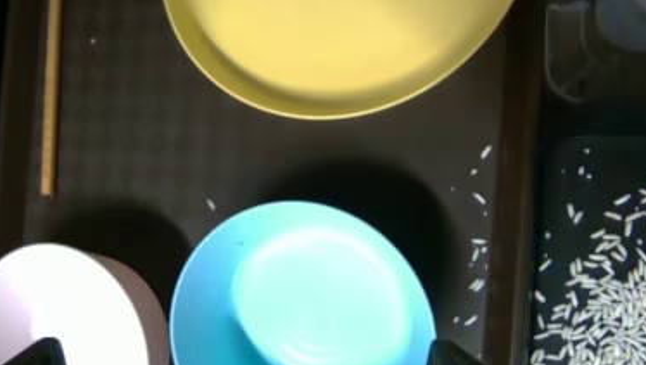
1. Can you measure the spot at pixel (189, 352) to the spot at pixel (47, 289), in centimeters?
The straight-line distance between the spot at pixel (189, 352) and the spot at pixel (47, 289) is 9.8 cm.
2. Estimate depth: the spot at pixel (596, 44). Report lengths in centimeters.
The depth of the spot at pixel (596, 44) is 26.8 cm.
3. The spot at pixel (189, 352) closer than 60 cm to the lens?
Yes
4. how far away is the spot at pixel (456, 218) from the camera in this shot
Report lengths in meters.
Looking through the camera, the spot at pixel (456, 218) is about 0.277 m away.
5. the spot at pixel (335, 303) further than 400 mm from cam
No
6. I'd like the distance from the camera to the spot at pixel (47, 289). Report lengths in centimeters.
Seen from the camera, the spot at pixel (47, 289) lies at a depth of 29.6 cm.
